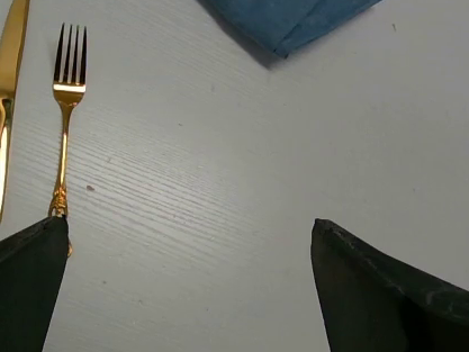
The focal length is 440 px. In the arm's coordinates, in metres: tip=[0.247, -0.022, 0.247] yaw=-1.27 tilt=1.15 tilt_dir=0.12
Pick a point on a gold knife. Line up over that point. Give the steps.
Gold knife: at (1, 107)
Where the gripper would land: (91, 260)
Gap right in the picture ≈ -0.080 m
Gap up in the picture ≈ 0.121 m
Picture right, in the arm's axes = (cos(yaw), sin(yaw)) = (cos(-1.27), sin(-1.27)) = (0.296, -0.955)
Picture up, in the arm's axes = (-sin(yaw), cos(yaw)) = (0.955, 0.296)
Move = gap right × picture right + gap up × picture up = -0.080 × (0.296, -0.955) + 0.121 × (0.955, 0.296) = (0.092, 0.112) m
Target = tip + move = (0.247, -0.022) + (0.092, 0.112) = (0.339, 0.090) m
Distance to move = √(0.092² + 0.112²) = 0.145 m
Lined up before moving (within 0.02 m)? 0.145 ≥ 0.02, so no
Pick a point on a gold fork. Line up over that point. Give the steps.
Gold fork: at (65, 118)
Where the gripper would land: (91, 260)
Gap right in the picture ≈ -0.028 m
Gap up in the picture ≈ 0.118 m
Picture right, in the arm's axes = (cos(yaw), sin(yaw)) = (cos(-1.27), sin(-1.27)) = (0.296, -0.955)
Picture up, in the arm's axes = (-sin(yaw), cos(yaw)) = (0.955, 0.296)
Move = gap right × picture right + gap up × picture up = -0.028 × (0.296, -0.955) + 0.118 × (0.955, 0.296) = (0.104, 0.062) m
Target = tip + move = (0.247, -0.022) + (0.104, 0.062) = (0.351, 0.040) m
Distance to move = √(0.104² + 0.062²) = 0.121 m
Lined up before moving (within 0.02 m)? 0.121 ≥ 0.02, so no
